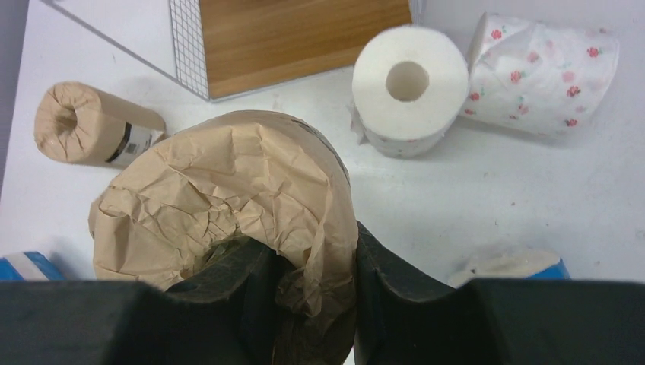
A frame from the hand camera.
Operator: How much deeper does point x=39, y=79 sit in the image than point x=453, y=208?
Robot: 15.5 centimeters.
Operator: How much deeper does point x=20, y=250 sit in the image than point x=201, y=293?
Robot: 47.6 centimeters.
Operator: How much deeper does point x=230, y=46 sit in the image than point x=492, y=257?
Robot: 8.1 centimeters.
Operator: Depth to point x=230, y=172, please.
Robot: 11.1 centimeters.
Operator: How far apart, point to point, are point x=201, y=293 and point x=230, y=46?
Robot: 47.0 centimeters.
Operator: What's the spatial distance between point x=39, y=79 and point x=230, y=172?
Robot: 65.5 centimeters.
